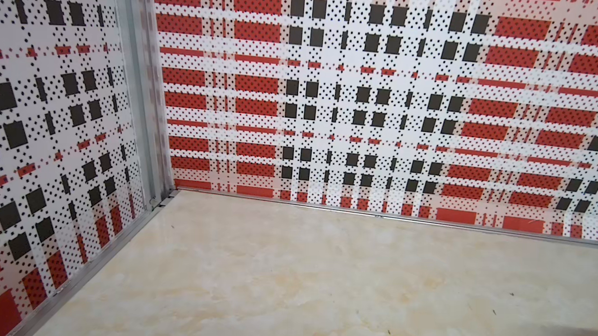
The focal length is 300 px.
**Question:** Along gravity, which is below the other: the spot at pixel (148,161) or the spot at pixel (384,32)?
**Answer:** It's the spot at pixel (148,161).

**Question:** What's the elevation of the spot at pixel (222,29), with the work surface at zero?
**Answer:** Its height is 25.5 cm.

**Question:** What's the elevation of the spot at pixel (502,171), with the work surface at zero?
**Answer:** It's 8.2 cm up.

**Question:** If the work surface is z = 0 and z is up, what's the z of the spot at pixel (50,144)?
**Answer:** Its height is 13.2 cm.

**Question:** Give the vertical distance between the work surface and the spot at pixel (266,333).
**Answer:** Its height is 0.0 cm.

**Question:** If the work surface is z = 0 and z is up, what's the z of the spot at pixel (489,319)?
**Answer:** Its height is 0.0 cm.

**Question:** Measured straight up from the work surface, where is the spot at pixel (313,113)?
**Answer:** Its height is 14.7 cm.

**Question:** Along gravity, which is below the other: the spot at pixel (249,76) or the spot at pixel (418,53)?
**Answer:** It's the spot at pixel (249,76).

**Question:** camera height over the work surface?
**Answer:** It's 24.2 cm up.

